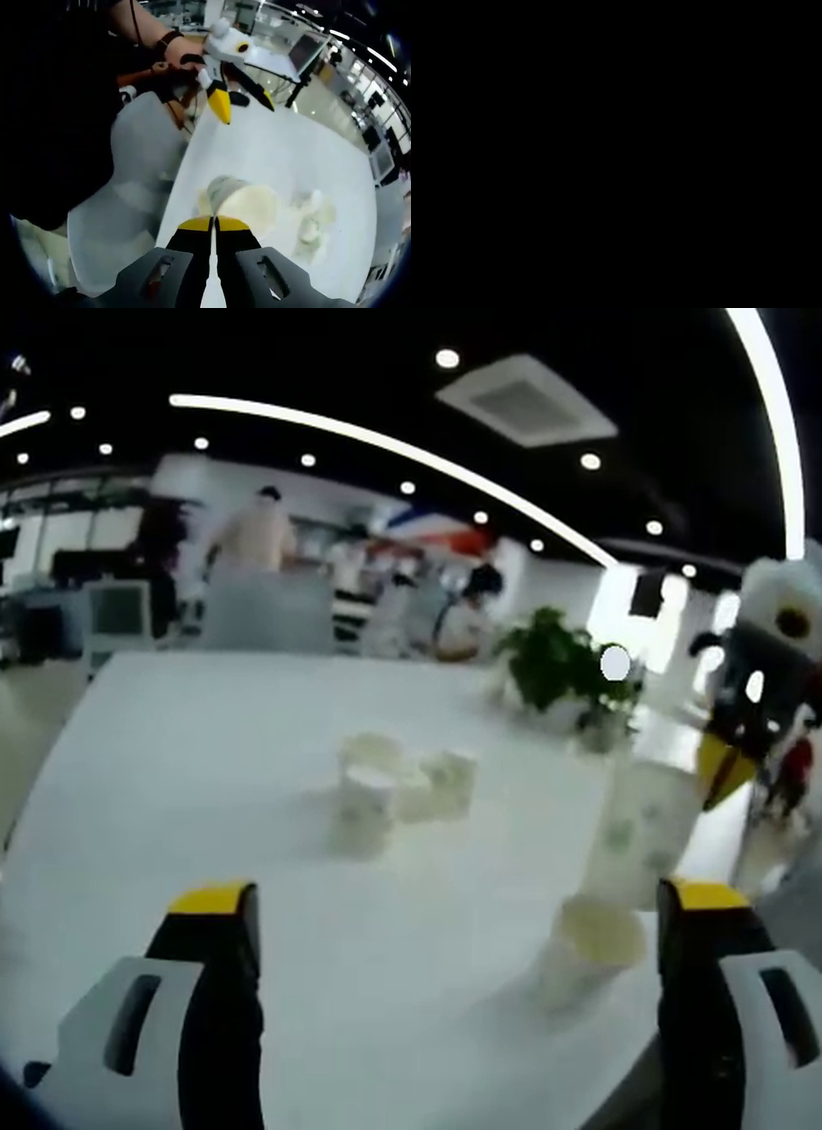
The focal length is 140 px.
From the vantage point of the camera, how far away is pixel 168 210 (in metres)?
0.280

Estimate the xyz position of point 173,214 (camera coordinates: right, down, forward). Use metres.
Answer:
(-0.088, 0.131, 0.278)

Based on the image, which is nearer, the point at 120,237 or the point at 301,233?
the point at 120,237

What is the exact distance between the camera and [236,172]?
1.132 feet

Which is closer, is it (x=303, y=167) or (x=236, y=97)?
(x=303, y=167)

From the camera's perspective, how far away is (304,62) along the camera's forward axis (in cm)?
32.0

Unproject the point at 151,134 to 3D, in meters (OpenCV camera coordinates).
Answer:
(-0.134, -0.048, 0.279)

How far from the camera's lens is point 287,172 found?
36.2cm

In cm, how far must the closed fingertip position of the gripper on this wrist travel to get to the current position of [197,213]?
18.0

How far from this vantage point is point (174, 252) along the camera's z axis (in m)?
0.055

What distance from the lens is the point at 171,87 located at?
2.405 feet

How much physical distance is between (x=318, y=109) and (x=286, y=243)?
3.091 m

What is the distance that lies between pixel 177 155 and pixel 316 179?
45.8 cm

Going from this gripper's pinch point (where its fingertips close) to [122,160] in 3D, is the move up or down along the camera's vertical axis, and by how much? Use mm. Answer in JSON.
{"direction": "up", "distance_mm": 46}

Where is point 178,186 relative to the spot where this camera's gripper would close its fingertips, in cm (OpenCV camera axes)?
(-9.1, 1.8, 18.3)

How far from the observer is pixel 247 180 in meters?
0.338

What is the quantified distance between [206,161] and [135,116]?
0.205m

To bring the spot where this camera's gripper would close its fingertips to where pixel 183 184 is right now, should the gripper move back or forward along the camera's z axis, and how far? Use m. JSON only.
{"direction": "forward", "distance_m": 0.188}

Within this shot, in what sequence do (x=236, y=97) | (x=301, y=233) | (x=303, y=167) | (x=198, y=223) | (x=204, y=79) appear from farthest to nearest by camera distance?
(x=236, y=97) → (x=303, y=167) → (x=301, y=233) → (x=204, y=79) → (x=198, y=223)

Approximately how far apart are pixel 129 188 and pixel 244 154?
11.96 inches

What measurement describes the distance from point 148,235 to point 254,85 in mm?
445

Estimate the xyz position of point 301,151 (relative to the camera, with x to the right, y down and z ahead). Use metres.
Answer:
(0.316, -0.018, 0.411)

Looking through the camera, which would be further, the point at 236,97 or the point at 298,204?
the point at 236,97

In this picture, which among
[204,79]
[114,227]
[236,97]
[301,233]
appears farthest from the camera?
[236,97]

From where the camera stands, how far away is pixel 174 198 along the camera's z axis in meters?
0.296

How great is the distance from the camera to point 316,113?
6.827ft

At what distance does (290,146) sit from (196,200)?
35.1 cm
